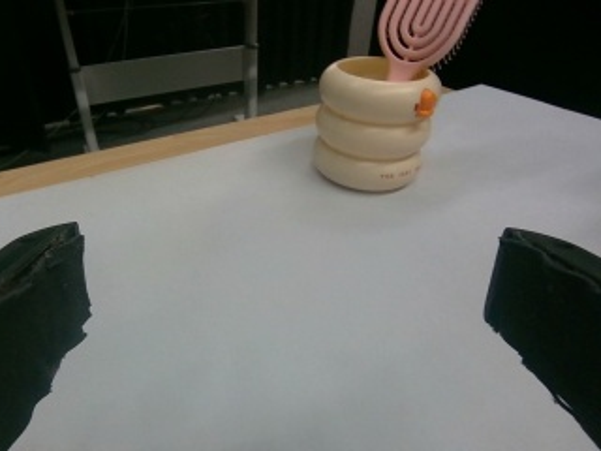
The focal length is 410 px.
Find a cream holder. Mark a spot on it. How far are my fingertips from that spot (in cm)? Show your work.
Where the fingertips would meet: at (282, 253), depth ≈ 11.4 cm
Cream holder: at (372, 113), depth ≈ 32.9 cm
Ahead = object depth - fingertip depth = 32.9 - 11.4 = 21.5 cm
Right of the fingertips ≈ 9.1 cm
Down from the fingertips ≈ -9.8 cm
Distance = sqrt(ahead^2 + right^2 + down^2) = sqrt(21.5^2 + 9.1^2 + (-9.8)^2) = 25.3 cm
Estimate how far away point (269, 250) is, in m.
0.31
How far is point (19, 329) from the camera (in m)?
0.06
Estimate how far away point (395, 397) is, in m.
0.21
